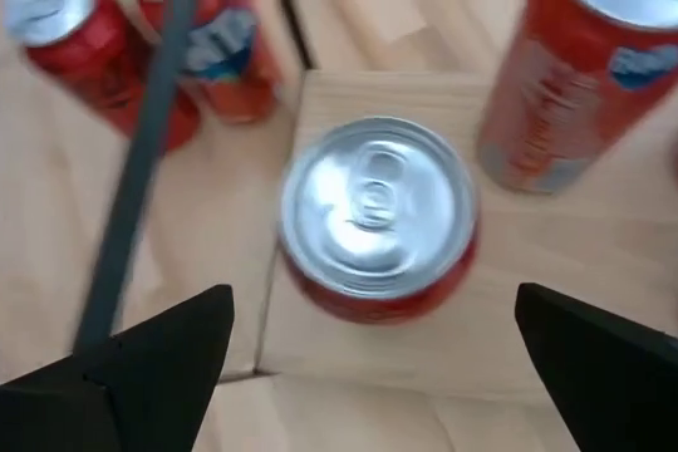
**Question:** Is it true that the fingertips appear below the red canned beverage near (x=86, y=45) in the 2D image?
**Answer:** yes

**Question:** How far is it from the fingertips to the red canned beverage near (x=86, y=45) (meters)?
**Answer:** 0.223 metres

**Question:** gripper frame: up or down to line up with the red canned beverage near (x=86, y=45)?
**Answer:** up

